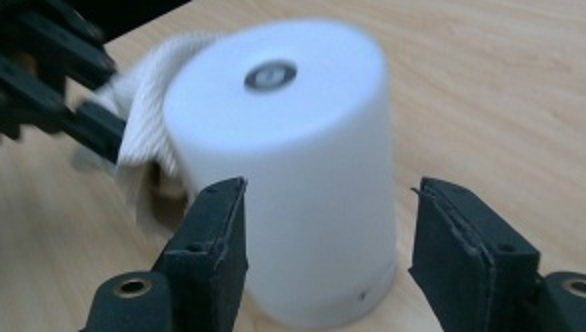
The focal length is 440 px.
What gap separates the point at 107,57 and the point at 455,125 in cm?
21.8

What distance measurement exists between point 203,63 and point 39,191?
0.235 m

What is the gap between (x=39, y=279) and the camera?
271 millimetres

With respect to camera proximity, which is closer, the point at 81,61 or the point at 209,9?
the point at 81,61

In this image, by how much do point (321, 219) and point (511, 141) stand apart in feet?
0.575

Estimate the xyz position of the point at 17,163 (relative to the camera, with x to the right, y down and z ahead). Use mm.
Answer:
(-236, -2, 371)

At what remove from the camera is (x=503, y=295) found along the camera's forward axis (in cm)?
7.0

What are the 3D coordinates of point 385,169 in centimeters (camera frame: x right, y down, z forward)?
(3.6, 0.1, 16.9)

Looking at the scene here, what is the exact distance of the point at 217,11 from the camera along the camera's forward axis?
511 millimetres

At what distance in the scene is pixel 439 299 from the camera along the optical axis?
3.45 inches

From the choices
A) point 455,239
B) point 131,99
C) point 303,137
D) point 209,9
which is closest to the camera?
point 455,239

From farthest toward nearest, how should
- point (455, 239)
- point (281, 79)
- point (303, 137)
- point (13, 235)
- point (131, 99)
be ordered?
point (13, 235) > point (131, 99) > point (281, 79) > point (303, 137) > point (455, 239)

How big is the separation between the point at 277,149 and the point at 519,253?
81 millimetres

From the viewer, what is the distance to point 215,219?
0.268 feet

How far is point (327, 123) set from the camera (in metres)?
0.137

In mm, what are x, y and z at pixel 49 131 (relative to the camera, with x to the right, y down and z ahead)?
(-113, -16, 201)

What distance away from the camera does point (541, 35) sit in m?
0.348

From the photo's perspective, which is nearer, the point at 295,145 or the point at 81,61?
the point at 295,145

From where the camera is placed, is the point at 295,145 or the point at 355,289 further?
the point at 355,289

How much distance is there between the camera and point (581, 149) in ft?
0.840

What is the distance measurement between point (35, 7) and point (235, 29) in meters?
0.261

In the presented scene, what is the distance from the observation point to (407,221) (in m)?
0.245

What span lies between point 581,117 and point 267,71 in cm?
22.3
